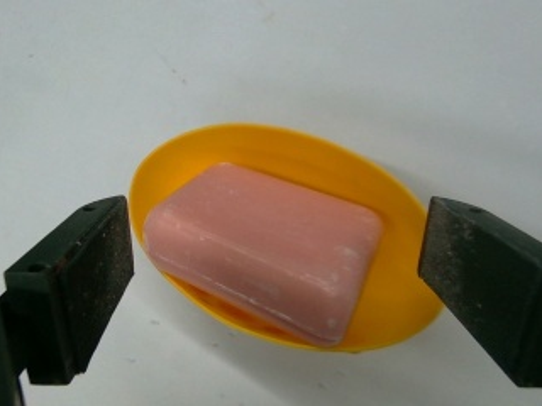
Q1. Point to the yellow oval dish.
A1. (395,279)

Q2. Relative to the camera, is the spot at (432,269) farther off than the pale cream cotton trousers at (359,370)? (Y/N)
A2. I can't see the pale cream cotton trousers here.

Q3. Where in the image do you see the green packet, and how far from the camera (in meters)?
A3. This photo doesn't show any green packet.

